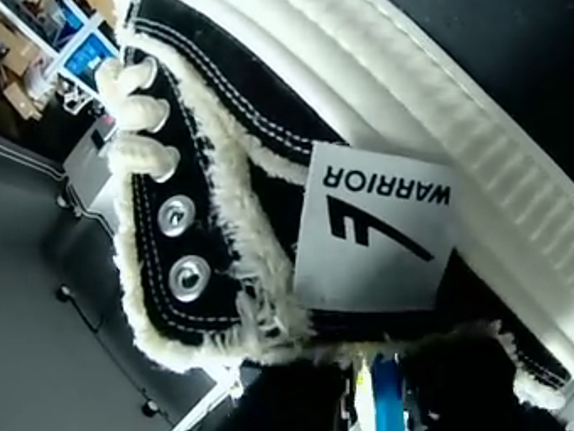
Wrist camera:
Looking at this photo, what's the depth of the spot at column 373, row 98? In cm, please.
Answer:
Approx. 7.5cm
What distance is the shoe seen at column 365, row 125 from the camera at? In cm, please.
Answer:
Approx. 7.6cm
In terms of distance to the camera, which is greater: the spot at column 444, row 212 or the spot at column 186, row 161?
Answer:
The spot at column 186, row 161
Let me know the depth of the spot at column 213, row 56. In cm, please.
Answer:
Approx. 8.9cm
